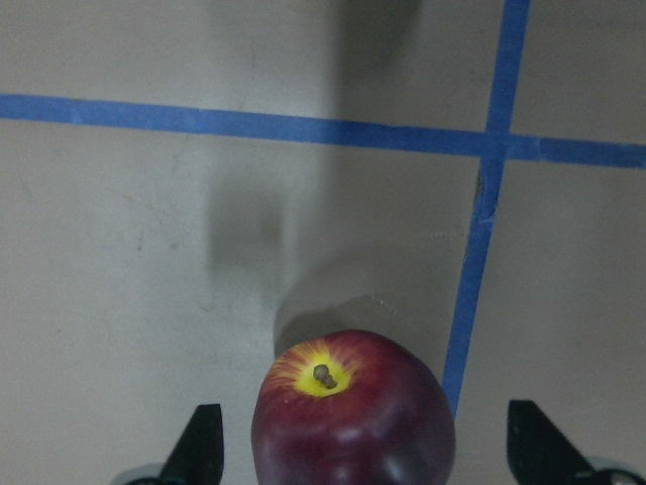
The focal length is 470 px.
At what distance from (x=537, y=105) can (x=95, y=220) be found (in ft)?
0.614

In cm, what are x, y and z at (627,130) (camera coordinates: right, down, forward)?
(12.4, -4.7, 19.1)

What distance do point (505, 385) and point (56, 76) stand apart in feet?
0.778

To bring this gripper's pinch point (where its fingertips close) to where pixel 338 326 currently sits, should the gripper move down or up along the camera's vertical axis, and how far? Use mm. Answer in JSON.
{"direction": "up", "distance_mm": 20}

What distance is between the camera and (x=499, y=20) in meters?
0.177

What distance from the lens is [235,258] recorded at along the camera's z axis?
8.00 inches

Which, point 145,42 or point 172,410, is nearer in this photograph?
point 145,42

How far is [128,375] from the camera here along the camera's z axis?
219mm

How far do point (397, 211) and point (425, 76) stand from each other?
0.055 meters

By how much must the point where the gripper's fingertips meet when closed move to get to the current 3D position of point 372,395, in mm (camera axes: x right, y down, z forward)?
(5, -3, 9)

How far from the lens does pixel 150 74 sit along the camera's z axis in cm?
17.9

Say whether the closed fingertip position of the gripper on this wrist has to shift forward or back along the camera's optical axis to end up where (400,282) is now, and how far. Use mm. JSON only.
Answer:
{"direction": "forward", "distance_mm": 49}

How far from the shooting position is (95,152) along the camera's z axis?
0.188 metres

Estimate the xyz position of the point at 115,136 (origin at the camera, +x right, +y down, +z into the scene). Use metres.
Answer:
(-0.084, -0.043, 0.186)

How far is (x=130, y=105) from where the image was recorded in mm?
183

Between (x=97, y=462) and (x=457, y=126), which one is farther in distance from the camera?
(x=97, y=462)

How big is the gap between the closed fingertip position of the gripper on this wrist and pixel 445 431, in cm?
4.3

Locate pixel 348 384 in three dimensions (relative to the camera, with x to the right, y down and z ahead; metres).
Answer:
(0.008, 0.051, 0.172)

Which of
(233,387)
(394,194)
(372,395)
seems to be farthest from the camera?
(233,387)

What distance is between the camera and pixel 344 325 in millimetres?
215

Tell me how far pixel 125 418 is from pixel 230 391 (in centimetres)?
5.3

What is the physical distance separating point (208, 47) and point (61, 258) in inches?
4.27

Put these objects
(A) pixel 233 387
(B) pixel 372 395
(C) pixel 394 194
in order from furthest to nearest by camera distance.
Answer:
(A) pixel 233 387
(C) pixel 394 194
(B) pixel 372 395

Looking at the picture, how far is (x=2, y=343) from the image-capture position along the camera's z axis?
212 mm

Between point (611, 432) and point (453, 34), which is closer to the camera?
point (453, 34)

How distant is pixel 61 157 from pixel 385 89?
0.132m

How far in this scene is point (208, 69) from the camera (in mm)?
180
